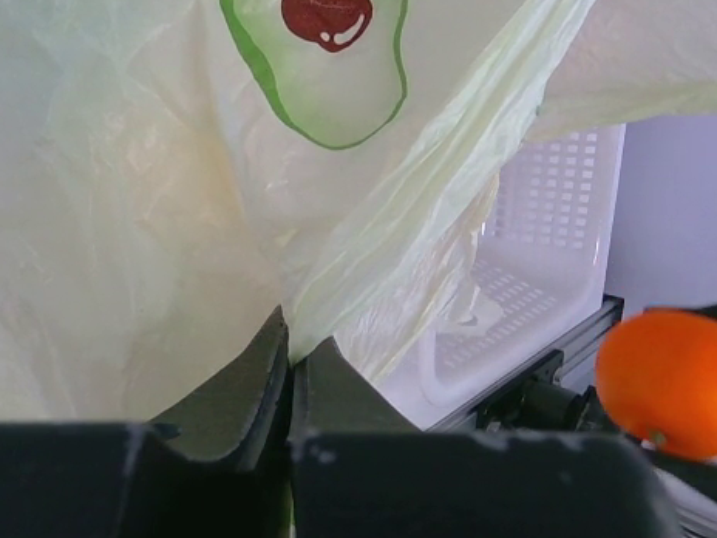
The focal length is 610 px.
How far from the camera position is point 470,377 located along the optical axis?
610 millimetres

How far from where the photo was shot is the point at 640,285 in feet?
3.032

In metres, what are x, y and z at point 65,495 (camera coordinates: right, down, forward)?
(-0.015, 0.012, 0.031)

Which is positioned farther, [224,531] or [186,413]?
[186,413]

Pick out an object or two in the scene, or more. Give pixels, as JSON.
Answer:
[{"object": "film", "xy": [127, 177]}]

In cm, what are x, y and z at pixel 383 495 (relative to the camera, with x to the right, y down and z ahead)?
(0.1, 1.2, 3.2)

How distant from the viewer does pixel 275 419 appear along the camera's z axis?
0.263 ft

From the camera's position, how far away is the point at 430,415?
0.590 meters

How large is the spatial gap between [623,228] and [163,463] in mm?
966

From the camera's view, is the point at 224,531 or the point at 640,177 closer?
the point at 224,531

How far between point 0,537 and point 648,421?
32.5 cm

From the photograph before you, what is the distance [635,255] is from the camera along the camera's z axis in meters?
0.915

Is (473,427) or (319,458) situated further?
(473,427)

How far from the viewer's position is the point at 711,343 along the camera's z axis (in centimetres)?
29.3

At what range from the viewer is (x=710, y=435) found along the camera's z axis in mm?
291

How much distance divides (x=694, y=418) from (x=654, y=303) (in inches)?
27.14

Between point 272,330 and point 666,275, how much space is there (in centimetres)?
89.9

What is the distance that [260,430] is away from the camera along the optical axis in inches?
3.00
